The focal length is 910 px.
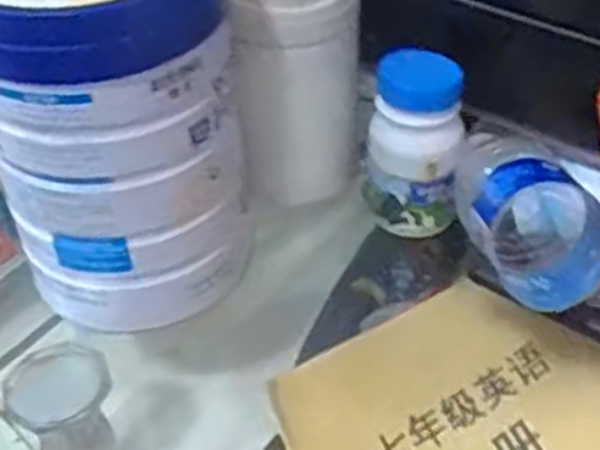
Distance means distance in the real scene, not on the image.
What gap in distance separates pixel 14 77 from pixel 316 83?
17.7 cm

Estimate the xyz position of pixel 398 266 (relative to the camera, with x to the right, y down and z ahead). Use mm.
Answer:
(66, 28, 609)

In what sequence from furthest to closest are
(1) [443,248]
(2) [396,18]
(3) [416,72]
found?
(1) [443,248]
(2) [396,18]
(3) [416,72]

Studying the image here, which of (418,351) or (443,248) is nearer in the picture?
(418,351)

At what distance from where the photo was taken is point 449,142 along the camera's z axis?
1.659ft

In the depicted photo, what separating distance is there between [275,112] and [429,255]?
0.172 metres

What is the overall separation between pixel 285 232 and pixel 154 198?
10.99 inches

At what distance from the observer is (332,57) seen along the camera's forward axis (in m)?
0.509

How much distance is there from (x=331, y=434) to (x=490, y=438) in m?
0.096

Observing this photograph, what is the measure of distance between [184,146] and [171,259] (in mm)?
71

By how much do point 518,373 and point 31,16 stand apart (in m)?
0.351

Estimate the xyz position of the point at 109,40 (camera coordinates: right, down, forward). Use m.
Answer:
(-0.080, -0.078, 0.387)

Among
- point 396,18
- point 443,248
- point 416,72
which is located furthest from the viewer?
point 443,248

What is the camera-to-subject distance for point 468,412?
1.815 ft

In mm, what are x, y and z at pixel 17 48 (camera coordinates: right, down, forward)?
(-116, -74, 385)

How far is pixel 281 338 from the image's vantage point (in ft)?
2.250

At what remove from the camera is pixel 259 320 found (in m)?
0.684

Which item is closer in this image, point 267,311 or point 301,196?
point 301,196

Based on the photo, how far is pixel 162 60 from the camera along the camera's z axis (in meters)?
0.407

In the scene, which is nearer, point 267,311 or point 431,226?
point 431,226

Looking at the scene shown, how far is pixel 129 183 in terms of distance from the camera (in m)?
0.440

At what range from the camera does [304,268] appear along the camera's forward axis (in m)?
0.699

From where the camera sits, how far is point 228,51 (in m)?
0.449
